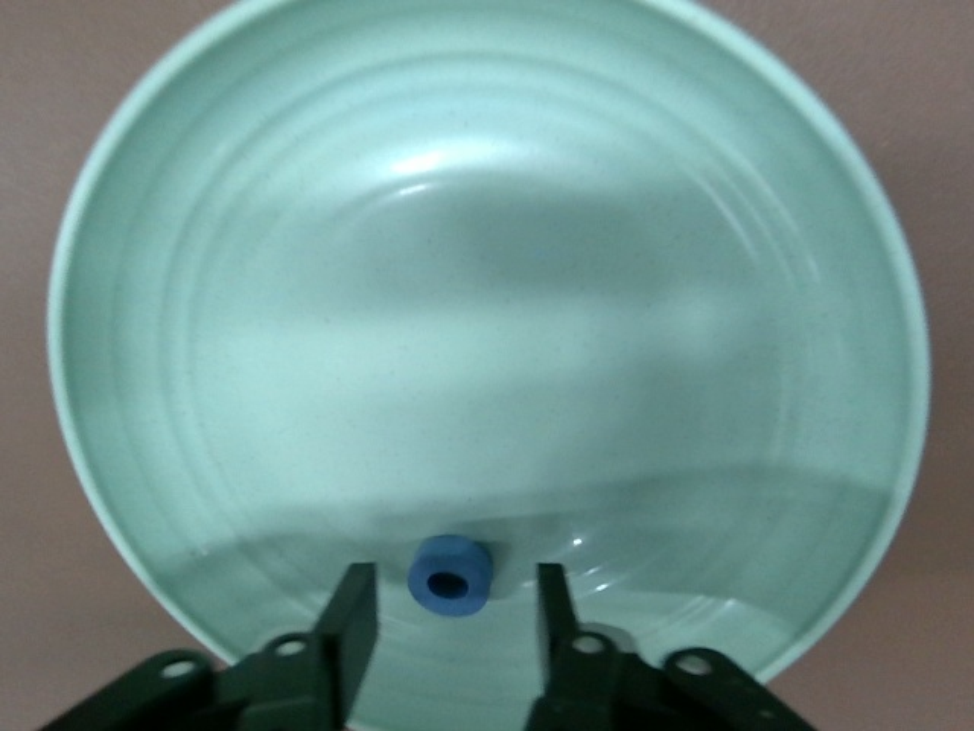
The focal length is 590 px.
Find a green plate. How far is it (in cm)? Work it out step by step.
Location: (229, 229)
Endpoints: (50, 365), (929, 365)
Size in the image = 929 − 50 = 879 px
Real size ≈ 19.1 cm
Distance from the camera = focal length × real size / size in the image = 590 × 19.1 / 879 = 12.8 cm
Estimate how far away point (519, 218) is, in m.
0.136
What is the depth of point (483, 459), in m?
0.159
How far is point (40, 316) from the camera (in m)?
0.162
